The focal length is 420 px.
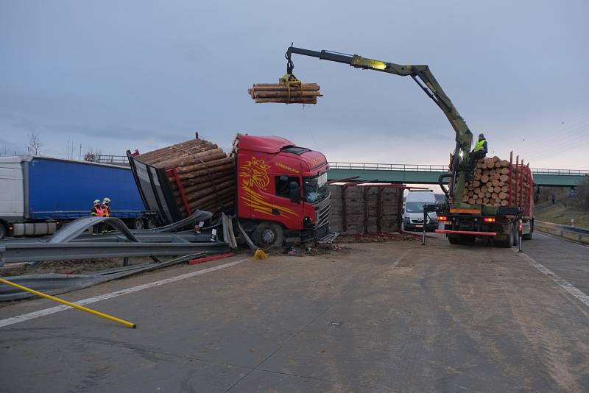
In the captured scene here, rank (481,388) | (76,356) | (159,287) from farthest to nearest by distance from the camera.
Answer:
(159,287)
(76,356)
(481,388)

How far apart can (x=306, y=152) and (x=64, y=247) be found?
7625 millimetres

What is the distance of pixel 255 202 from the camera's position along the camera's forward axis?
40.2 ft

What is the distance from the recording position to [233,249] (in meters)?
12.3

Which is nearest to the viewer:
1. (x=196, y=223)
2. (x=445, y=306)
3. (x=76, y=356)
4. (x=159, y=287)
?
(x=76, y=356)

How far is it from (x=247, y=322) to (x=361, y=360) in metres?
1.78

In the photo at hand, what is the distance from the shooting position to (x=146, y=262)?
1086 centimetres

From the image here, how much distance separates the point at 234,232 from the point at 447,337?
28.1 ft

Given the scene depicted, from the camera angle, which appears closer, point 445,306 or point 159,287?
point 445,306

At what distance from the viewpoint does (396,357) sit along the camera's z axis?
427 centimetres

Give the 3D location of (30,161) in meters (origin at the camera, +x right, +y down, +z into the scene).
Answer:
(-10.36, -1.37, 16.58)

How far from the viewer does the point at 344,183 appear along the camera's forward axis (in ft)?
59.6

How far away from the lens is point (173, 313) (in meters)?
5.79

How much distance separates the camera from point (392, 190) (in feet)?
61.0

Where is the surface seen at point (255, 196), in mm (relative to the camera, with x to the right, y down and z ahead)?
(-1140, -11, 12219)

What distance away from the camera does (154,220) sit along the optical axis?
18359mm

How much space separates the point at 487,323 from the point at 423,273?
3.77 metres

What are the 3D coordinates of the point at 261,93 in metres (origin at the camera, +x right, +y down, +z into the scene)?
(-0.93, -2.91, 11.98)

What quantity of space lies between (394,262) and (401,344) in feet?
21.4

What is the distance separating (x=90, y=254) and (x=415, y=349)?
19.6 ft

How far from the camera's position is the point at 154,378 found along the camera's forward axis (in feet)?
12.2

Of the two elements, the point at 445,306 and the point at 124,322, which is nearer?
the point at 124,322

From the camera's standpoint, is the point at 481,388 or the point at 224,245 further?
the point at 224,245
